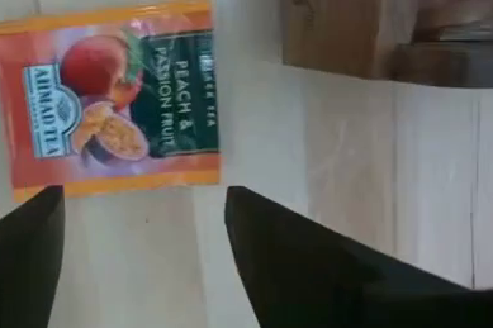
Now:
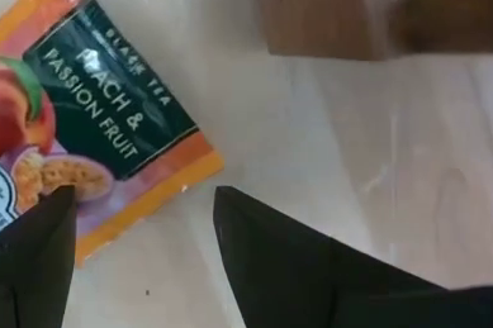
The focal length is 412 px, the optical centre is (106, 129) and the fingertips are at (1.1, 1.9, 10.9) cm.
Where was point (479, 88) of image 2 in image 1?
[398, 107]
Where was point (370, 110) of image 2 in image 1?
[331, 116]
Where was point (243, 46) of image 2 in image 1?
[264, 54]
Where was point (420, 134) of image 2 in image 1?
[356, 140]
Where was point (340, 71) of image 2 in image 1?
[322, 81]
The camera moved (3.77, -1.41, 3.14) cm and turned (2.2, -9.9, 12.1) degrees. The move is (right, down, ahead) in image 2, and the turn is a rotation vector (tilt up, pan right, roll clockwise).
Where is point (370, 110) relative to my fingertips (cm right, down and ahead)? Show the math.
Match in image 1: (331, 116)
Lens distortion: small
Corrected for the turn = (331, 116) rotated by (-2.2, 9.9, -12.1) degrees = (425, 71)
Disparity in x = 425 − 370 = 55 px
Pixels from centre = 425 − 106 = 319 px
Depth = (focal length × move right − pixels from centre × move ahead) / disparity = (412 × 3.77 − 319 × 3.14) / 55 = (1553.24 − 1001.66) / 55 = 551.58 / 55 = 10.0 cm
Right of the camera = (x − centre x) × depth / focal length = (370 − 106) × 10.0 / 412 = 6.4 cm
Down from the camera = (y − centre y) × depth / focal length = (110 − 129) × 10.0 / 412 = -0.5 cm
From the fingertips = (right, down, depth) − fingertips = (6.4, -0.5, 10.0) − (1.1, 1.9, 10.9) = (5.3, -2.4, -0.9) cm
Would the fingertips close on that exact spot? no
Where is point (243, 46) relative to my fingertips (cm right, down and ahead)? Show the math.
Match in image 1: (264, 54)
Lens distortion: small
Corrected for the turn = (264, 54) rotated by (-2.2, 9.9, -12.1) degrees = (330, 23)
Disparity in x = 330 − 243 = 87 px
Pixels from centre = 330 − 106 = 224 px
Depth = (focal length × move right − pixels from centre × move ahead) / disparity = (412 × 3.77 − 224 × 3.14) / 87 = (1553.24 − 703.36) / 87 = 849.88 / 87 = 9.8 cm
Right of the camera = (x − centre x) × depth / focal length = (243 − 106) × 9.8 / 412 = 3.3 cm
Down from the camera = (y − centre y) × depth / focal length = (46 − 129) × 9.8 / 412 = -2.0 cm
From the fingertips = (right, down, depth) − fingertips = (3.3, -2.0, 9.8) − (1.1, 1.9, 10.9) = (2.2, -3.9, -1.1) cm
Would the fingertips close on that exact spot? no
